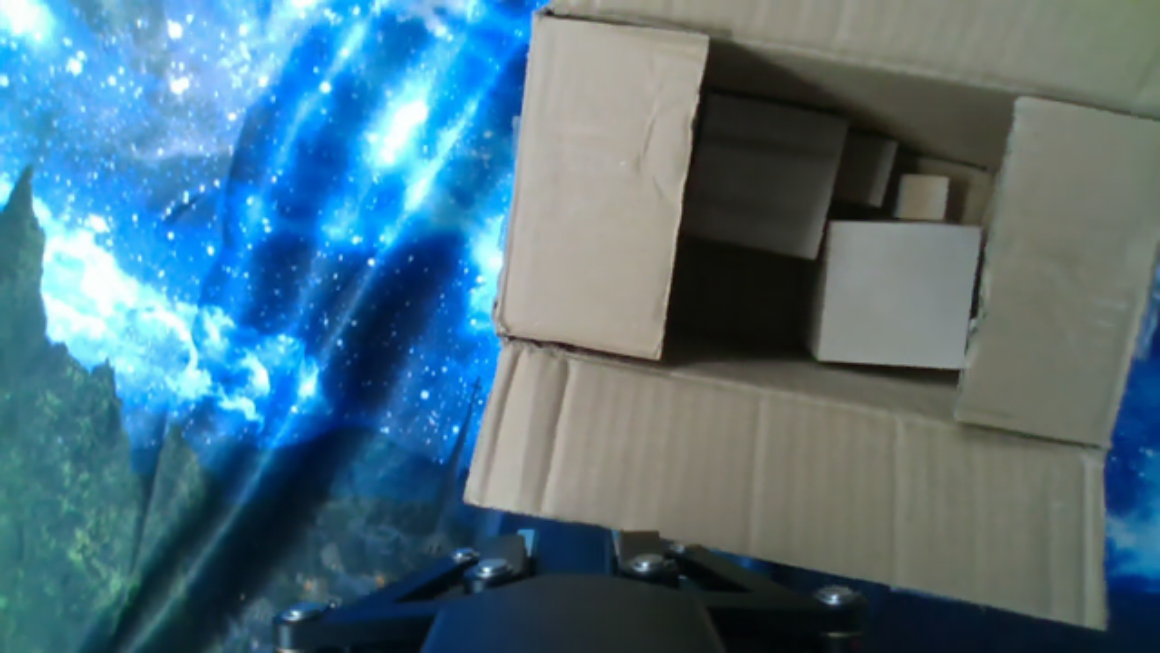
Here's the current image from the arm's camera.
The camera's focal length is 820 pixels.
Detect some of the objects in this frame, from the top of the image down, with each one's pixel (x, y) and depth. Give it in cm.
1. white box: [762, 176], 33.9 cm
2. small wooden block: [919, 196], 37.4 cm
3. white box: [889, 294], 33.7 cm
4. open cardboard box: [613, 403], 26.6 cm

